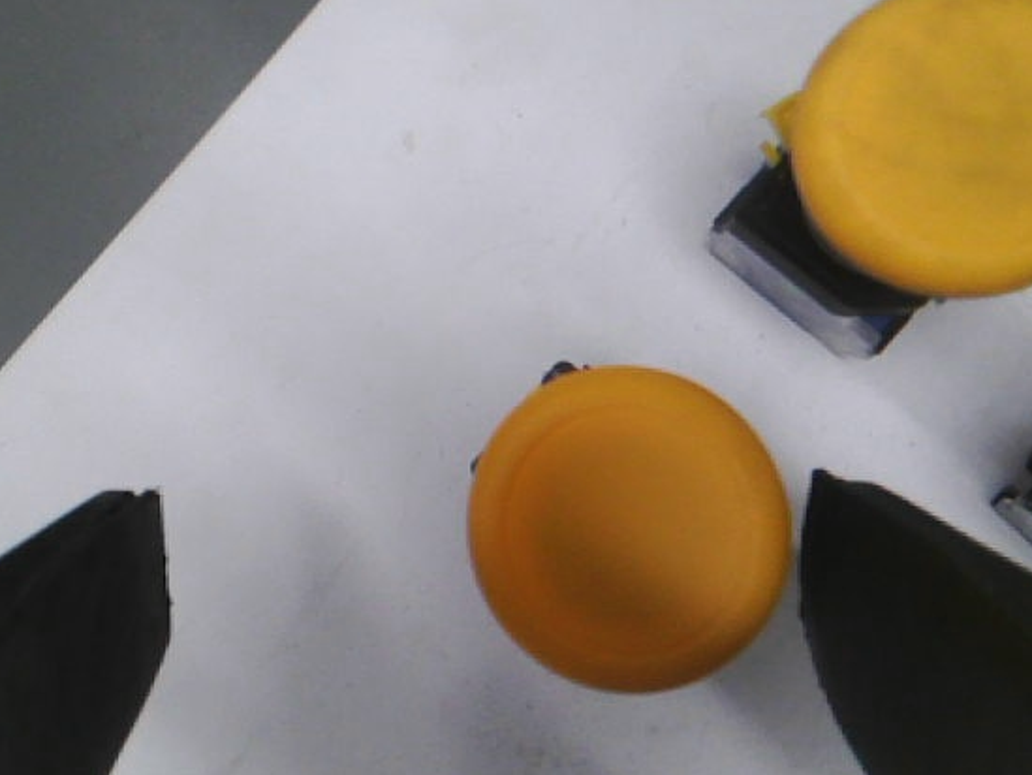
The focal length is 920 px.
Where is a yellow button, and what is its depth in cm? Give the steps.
Location: (628, 512)
Edges: (629, 367), (629, 689)
Span in pixels = 689 − 367 = 322 px
Physical span ≈ 3.8 cm
Distance = focal length × physical span / span in pixels = 920 × 3.8 / 322 = 10.9 cm
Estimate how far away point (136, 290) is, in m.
0.202
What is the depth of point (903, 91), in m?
0.111
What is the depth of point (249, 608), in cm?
19.2
